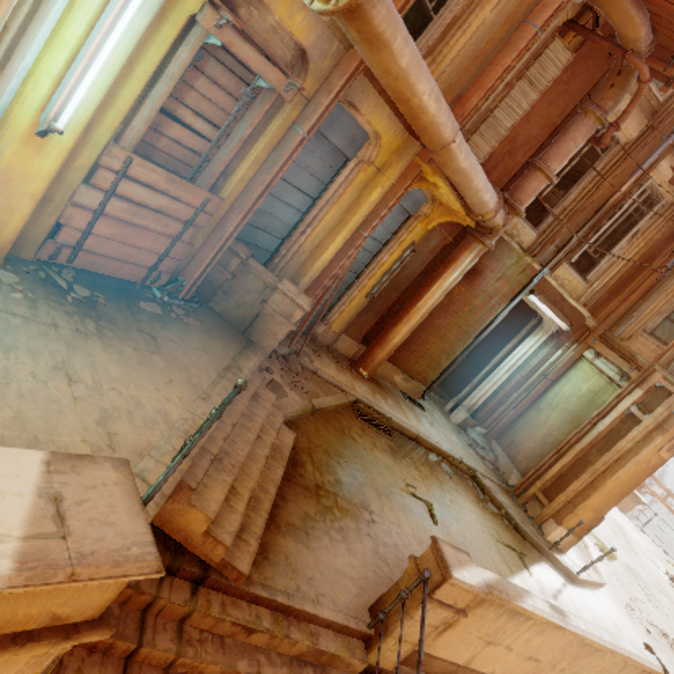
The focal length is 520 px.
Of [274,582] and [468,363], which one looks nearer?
[274,582]

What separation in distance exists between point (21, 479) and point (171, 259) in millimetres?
5149

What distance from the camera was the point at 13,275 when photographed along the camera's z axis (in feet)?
16.7

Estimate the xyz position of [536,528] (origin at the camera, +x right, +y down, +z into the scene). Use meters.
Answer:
(4.65, 4.44, 12.09)

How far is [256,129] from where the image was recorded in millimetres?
6394

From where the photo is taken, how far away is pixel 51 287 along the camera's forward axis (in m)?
5.39

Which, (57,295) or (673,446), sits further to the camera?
(673,446)

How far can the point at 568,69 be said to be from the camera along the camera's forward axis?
33.9ft

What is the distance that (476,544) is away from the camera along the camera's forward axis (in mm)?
9462

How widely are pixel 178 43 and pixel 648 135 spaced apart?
1088 cm

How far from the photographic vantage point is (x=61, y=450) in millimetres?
3839

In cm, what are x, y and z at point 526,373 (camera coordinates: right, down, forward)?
(511, 98, 1394)

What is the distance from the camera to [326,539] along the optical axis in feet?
21.2

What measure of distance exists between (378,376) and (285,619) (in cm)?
819

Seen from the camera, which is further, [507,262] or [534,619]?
[507,262]

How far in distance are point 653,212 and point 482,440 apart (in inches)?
278

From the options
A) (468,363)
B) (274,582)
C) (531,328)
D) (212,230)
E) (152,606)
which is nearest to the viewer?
(152,606)

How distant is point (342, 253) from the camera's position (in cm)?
897

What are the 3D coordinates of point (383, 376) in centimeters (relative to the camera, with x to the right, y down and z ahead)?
(119, 101, 1318)

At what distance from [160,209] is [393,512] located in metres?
5.61

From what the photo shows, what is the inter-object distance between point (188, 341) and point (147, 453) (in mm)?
2286

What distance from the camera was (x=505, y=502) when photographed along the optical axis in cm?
1212

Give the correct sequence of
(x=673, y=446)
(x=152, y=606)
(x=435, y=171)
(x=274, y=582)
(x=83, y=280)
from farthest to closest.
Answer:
(x=673, y=446)
(x=435, y=171)
(x=83, y=280)
(x=274, y=582)
(x=152, y=606)
